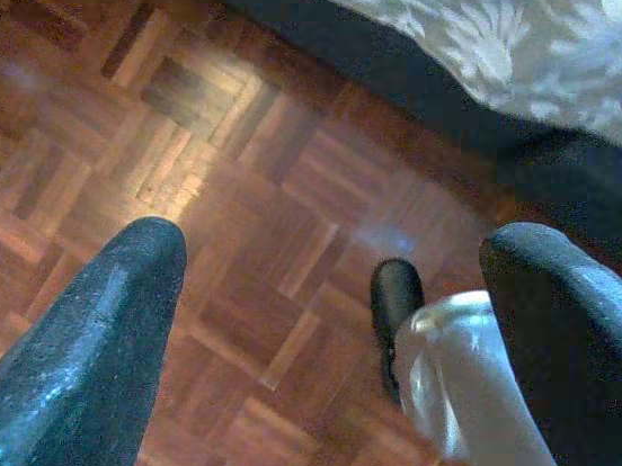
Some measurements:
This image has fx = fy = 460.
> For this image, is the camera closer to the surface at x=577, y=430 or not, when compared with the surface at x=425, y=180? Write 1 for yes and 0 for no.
1
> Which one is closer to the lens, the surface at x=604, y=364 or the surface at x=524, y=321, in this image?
The surface at x=604, y=364.
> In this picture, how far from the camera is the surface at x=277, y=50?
Approximately 0.656 meters.
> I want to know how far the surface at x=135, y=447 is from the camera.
Approximately 0.075 meters.
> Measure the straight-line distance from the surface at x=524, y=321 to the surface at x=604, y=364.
Approximately 0.022 meters.
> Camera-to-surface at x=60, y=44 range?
Approximately 0.671 meters.
